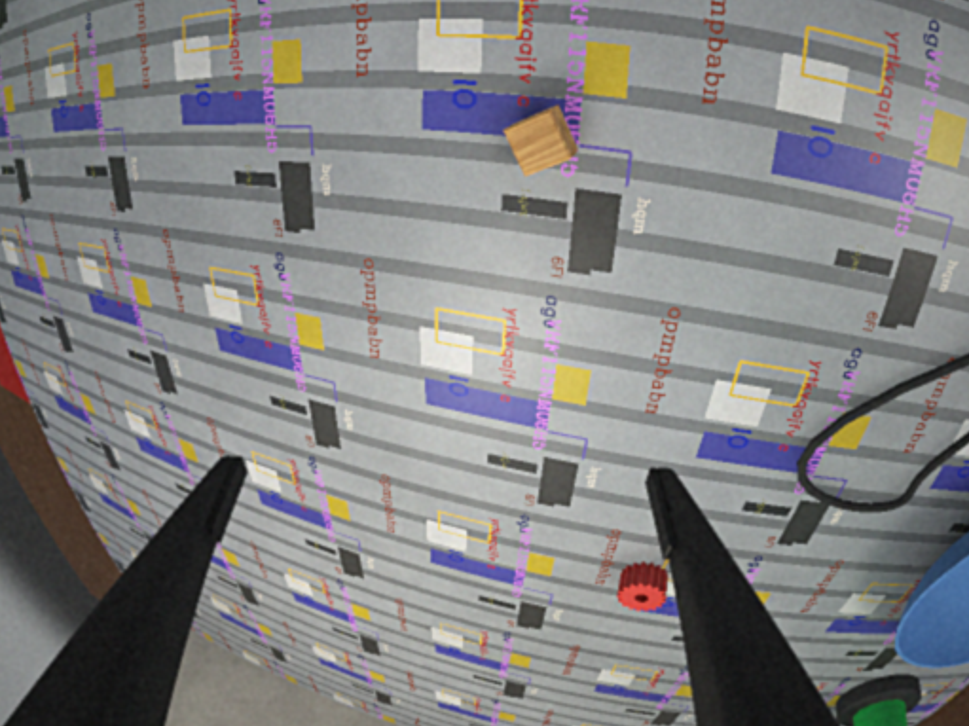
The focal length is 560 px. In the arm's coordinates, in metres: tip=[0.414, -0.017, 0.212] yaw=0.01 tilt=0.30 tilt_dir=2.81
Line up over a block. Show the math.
Block: at (541, 141)
Where the gripper would land: (555, 252)
Gap right in the image ~ -0.005 m
Gap up in the image ~ 0.057 m
Image right, in the arm's axes = (cos(yaw), sin(yaw)) = (cos(0.01), sin(0.01)) = (1.000, 0.010)
Image up, in the arm's axes = (-sin(yaw), cos(yaw)) = (-0.010, 1.000)
Move = gap right * image right + gap up * image up = -0.005 * (1.000, 0.010) + 0.057 * (-0.010, 1.000) = (-0.006, 0.057) m
Target = tip + move = (0.414, -0.017) + (-0.006, 0.057) = (0.408, 0.040) m
Length of the move = sqrt((-0.006)**2 + 0.057**2) = 0.057 m
Lined up before moving (within 0.02 m)? 0.057 >= 0.02, so no
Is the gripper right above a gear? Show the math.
Gear: at (643, 586)
Where the gripper would land: (555, 252)
Gap right in the image ~ 0.083 m
Gap up in the image ~ -0.214 m
Image right, in the arm's axes = (cos(yaw), sin(yaw)) = (cos(0.01), sin(0.01)) = (1.000, 0.010)
Image up, in the arm's axes = (-sin(yaw), cos(yaw)) = (-0.010, 1.000)
Move = gap right * image right + gap up * image up = 0.083 * (1.000, 0.010) + (-0.214) * (-0.010, 1.000) = (0.085, -0.213) m
Target = tip + move = (0.414, -0.017) + (0.085, -0.213) = (0.499, -0.230) m
Length of the move = sqrt(0.085**2 + (-0.213)**2) = 0.229 m
Lined up (within 0.02 m)? 0.229 >= 0.02, so no
